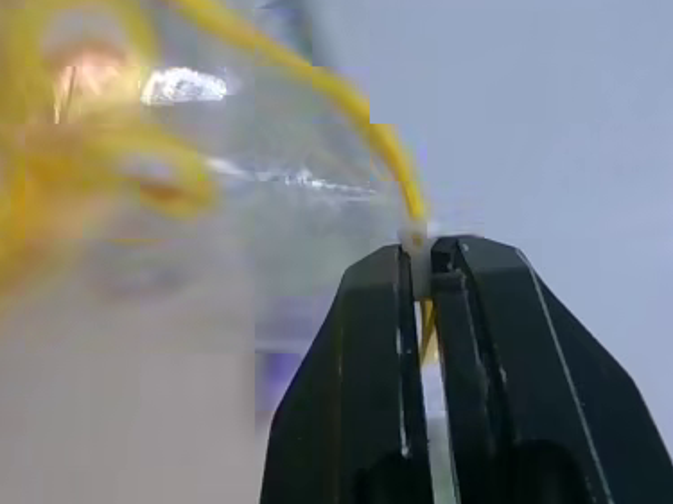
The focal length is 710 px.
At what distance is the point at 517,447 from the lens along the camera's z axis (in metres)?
0.062

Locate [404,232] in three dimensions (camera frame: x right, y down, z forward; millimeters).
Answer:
(10, -3, 102)

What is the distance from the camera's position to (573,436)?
62 mm

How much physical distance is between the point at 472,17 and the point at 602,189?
0.187 m

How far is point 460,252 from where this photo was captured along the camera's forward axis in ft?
0.285

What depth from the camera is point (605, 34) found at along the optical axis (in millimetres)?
583

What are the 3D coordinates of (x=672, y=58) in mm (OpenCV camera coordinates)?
(280, -161, 572)

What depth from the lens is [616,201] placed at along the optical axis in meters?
0.575

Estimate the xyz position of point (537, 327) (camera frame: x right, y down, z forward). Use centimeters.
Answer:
(2.0, 0.8, 7.1)

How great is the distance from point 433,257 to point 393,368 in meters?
0.024

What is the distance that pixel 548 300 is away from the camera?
7.5 cm

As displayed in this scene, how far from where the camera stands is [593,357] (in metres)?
0.069

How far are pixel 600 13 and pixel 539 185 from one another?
15.5 centimetres

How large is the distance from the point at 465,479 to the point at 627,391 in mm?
17

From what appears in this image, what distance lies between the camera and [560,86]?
596 millimetres

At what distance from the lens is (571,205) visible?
23.18 inches
